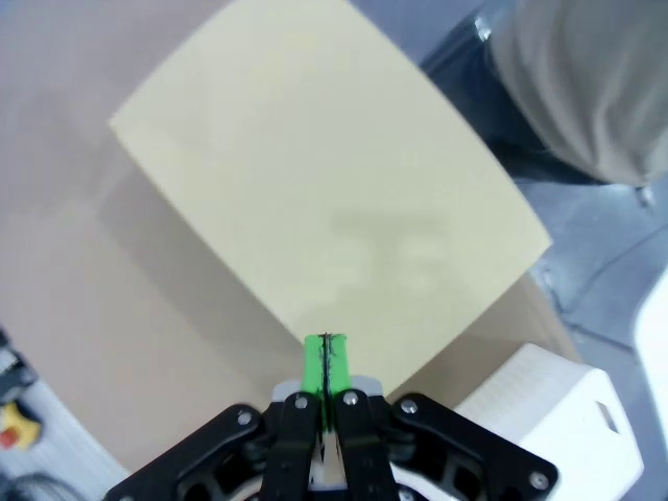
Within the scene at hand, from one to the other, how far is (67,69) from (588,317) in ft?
5.996

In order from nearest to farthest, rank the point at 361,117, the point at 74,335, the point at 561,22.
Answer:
the point at 361,117 < the point at 561,22 < the point at 74,335

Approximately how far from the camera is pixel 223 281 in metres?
0.407

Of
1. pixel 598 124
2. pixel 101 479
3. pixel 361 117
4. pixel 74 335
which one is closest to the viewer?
pixel 361 117

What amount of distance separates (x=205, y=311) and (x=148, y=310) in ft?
0.236

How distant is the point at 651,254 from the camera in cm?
135.3

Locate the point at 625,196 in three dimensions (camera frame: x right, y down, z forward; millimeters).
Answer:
(1308, -278, 1318)

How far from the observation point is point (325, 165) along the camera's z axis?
0.278 metres

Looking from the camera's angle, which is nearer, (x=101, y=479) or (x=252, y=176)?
(x=252, y=176)

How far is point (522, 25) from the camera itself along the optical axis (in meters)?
0.376

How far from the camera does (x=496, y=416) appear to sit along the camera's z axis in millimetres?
361

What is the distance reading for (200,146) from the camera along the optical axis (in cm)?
27.3

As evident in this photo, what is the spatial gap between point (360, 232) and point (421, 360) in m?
0.116

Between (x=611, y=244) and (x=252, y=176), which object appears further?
(x=611, y=244)

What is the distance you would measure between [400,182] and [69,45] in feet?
1.582

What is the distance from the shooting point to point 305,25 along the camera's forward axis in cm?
26.3

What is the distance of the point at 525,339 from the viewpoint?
434 millimetres

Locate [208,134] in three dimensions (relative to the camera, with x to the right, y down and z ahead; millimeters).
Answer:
(-98, -97, 272)

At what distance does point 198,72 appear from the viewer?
265mm

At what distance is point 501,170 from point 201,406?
0.415m

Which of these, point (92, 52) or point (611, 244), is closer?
point (92, 52)

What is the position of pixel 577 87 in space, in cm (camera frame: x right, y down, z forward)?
(28.8, -20.3, 34.8)

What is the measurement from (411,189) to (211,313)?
0.864ft
